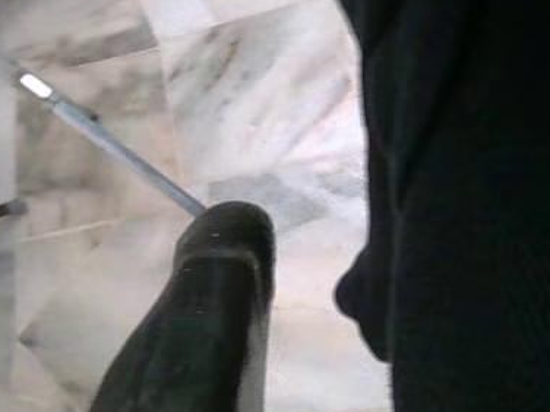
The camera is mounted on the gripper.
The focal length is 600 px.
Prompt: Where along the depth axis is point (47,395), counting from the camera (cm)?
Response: about 85.6 centimetres

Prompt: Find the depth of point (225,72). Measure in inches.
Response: about 38.4 inches

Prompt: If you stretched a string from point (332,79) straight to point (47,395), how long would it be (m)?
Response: about 0.608 metres

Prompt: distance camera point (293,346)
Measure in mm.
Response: about 771 millimetres

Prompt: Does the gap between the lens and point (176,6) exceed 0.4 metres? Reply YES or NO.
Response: YES

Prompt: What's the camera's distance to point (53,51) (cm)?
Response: about 113.7 centimetres

